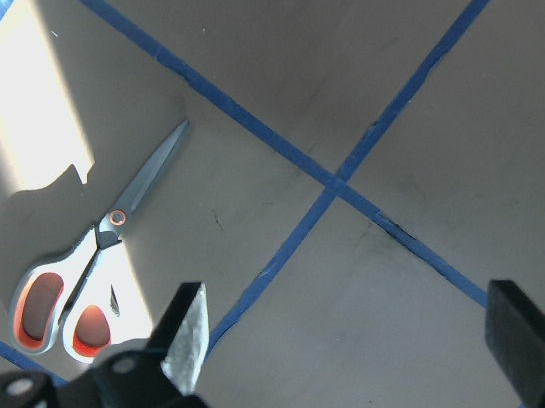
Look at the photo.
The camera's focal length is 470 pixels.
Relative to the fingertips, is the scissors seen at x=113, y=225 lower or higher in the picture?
Higher

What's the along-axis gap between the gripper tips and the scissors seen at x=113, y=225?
15.0 centimetres

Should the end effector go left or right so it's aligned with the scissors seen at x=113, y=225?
Left

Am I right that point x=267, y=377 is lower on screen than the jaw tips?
Yes

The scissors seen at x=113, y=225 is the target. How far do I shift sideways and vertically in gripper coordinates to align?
Left: 14.9 centimetres; down: 2.8 centimetres

